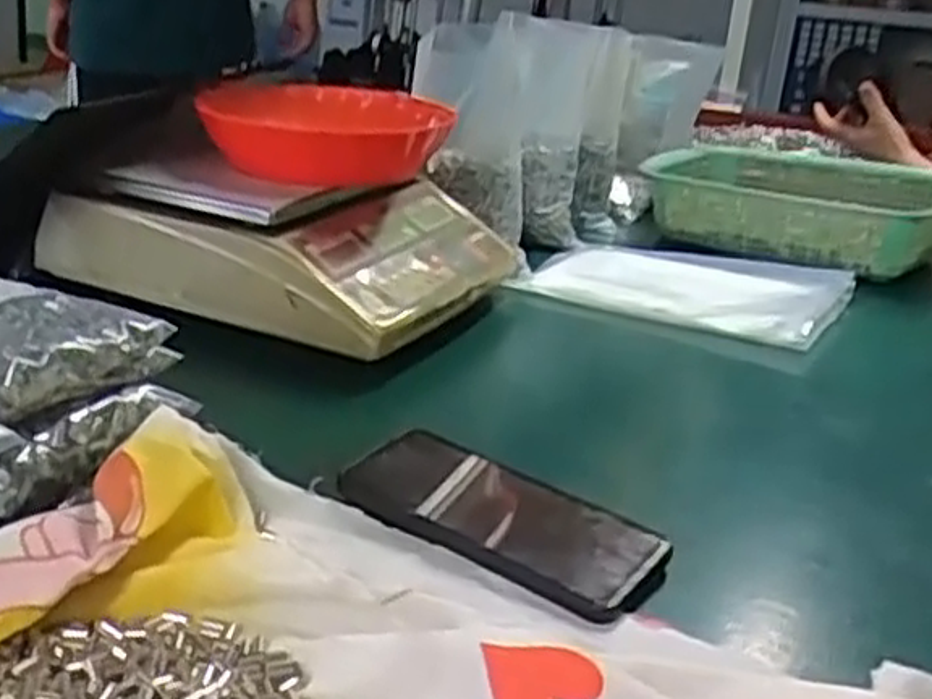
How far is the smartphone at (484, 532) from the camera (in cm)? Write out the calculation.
Edge pixels: (366, 455), (654, 592)
True span across the view ≈ 16.8 cm
Span in the image = √((654 − 366)² + (592 − 455)²) = 319 px
Focal length ≈ 1080 px
Distance from the camera = focal length × true span ÷ span in the image = 1080 × 16.8 ÷ 319 = 56.9 cm
